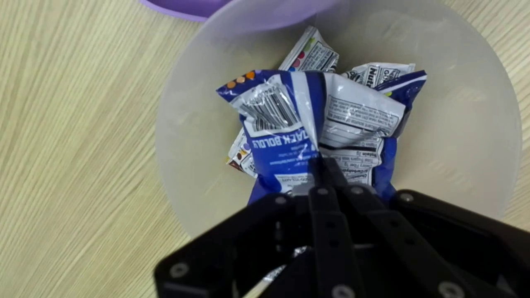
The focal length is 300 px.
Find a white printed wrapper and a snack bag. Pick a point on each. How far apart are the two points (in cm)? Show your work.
White printed wrapper: pixel (372, 73), depth ≈ 20.1 cm
Snack bag: pixel (311, 56), depth ≈ 21.2 cm
Difference across the image ≈ 4.2 cm
Depth difference = 21.2 − 20.1 = 1.1 cm
Straight-line distance = √(difference across the image² + depth difference²) = √(4.2² + 1.1²) = 4.3 cm
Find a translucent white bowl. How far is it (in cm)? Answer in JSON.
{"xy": [481, 137], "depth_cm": 16.8}
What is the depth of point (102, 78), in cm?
27.9
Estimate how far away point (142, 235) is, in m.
0.336
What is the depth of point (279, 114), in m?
0.172
